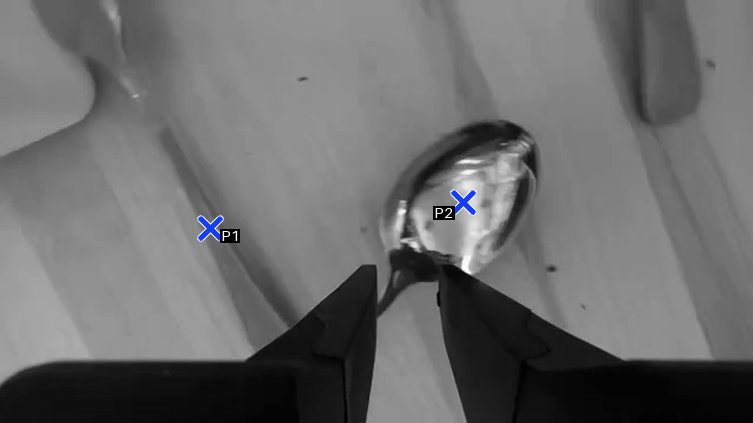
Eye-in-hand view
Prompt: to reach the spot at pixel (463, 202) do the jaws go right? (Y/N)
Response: Y

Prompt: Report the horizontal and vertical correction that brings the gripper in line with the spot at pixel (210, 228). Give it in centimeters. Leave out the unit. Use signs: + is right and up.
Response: (-7, +0)

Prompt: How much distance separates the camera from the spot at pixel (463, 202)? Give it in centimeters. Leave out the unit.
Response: 12

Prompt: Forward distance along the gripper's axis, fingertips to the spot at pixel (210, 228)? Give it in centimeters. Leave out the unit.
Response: 4

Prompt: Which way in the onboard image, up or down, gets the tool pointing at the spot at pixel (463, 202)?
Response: up

